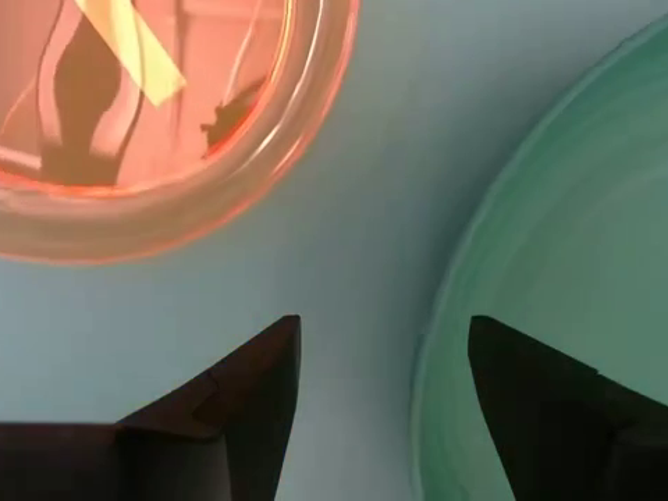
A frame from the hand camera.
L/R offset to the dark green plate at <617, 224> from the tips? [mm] 95 millimetres right to line up with the dark green plate at <617, 224>.
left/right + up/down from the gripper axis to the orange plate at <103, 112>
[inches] The in-plane displacement from the gripper axis to the orange plate at <103, 112> amounts to 3.2 inches left and 2.0 inches up.
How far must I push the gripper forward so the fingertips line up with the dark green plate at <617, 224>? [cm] That'd be 6.9 centimetres.
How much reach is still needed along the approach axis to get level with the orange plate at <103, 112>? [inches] The orange plate at <103, 112> is 1.6 inches ahead.
